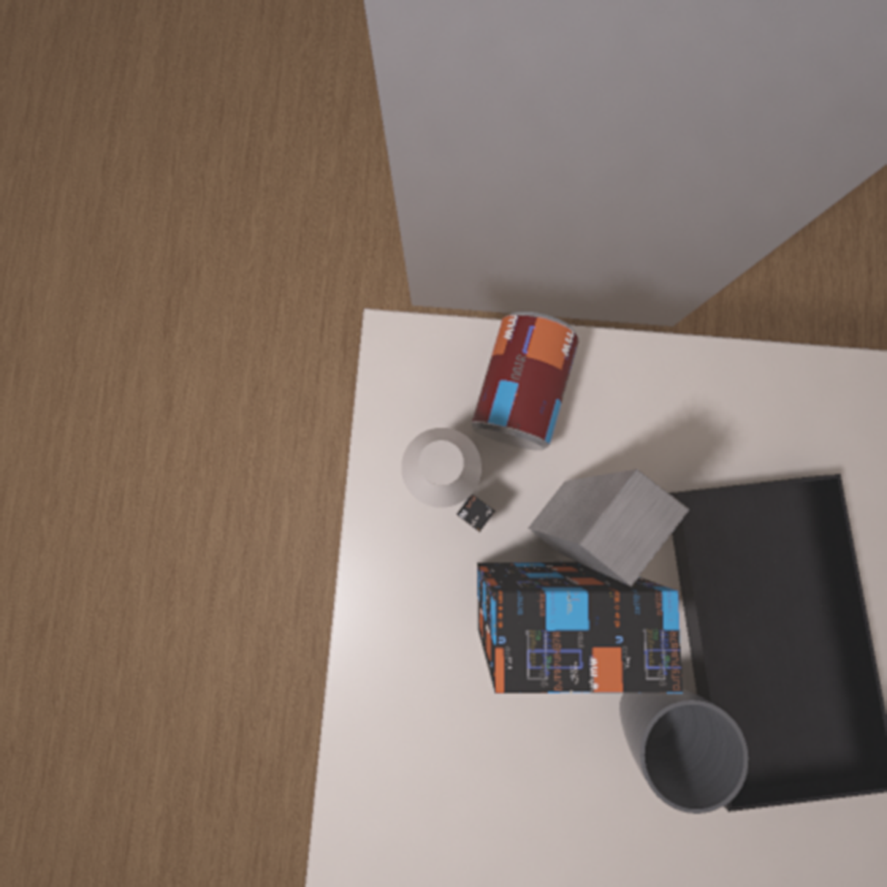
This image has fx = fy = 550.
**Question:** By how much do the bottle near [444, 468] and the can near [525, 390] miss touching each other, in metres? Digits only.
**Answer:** 0.018

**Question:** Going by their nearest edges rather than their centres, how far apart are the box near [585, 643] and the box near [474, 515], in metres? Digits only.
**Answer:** 0.031

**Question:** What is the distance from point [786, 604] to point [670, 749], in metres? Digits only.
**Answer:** 0.174

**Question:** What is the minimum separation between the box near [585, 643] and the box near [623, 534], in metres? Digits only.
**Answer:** 0.008

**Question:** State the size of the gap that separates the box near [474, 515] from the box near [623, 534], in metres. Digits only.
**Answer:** 0.040

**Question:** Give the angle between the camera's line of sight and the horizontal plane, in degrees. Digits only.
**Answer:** 84

